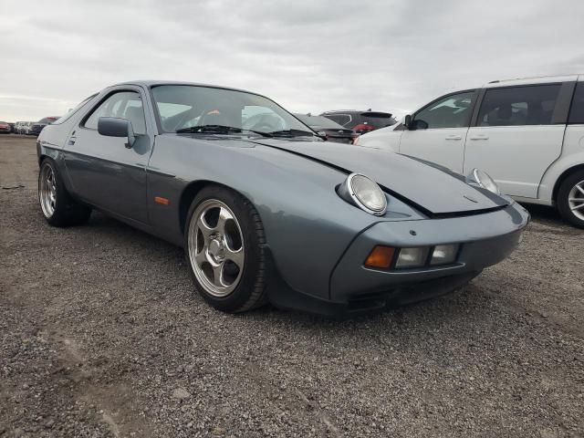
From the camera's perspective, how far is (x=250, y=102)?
3309 mm

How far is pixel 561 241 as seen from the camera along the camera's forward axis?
3867 millimetres

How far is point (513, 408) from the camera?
1554mm

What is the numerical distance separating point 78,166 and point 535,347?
3.19m

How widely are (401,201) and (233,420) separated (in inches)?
44.3

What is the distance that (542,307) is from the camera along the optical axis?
7.98 ft

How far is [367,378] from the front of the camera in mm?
1705

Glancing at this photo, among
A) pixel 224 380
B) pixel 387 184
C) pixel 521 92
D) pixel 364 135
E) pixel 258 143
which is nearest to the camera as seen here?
pixel 224 380

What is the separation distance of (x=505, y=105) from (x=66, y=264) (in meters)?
4.64

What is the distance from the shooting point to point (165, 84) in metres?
3.06

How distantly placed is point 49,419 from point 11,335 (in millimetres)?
672

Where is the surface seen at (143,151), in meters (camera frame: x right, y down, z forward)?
(-0.90, -0.41, 2.69)

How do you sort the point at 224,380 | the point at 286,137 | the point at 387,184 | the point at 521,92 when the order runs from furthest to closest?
the point at 521,92, the point at 286,137, the point at 387,184, the point at 224,380

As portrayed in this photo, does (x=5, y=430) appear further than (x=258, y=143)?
No

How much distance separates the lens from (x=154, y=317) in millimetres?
2139

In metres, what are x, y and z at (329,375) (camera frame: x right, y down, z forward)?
(0.15, 0.61, 1.71)

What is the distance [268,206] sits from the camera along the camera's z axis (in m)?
1.94

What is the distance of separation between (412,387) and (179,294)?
1.34m

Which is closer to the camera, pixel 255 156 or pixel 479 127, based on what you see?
pixel 255 156

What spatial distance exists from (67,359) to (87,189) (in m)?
1.83

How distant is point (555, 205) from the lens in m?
4.56

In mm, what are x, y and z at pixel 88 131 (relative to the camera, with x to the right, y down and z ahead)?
(-1547, -664, 3369)

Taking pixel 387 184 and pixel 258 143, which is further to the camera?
pixel 258 143
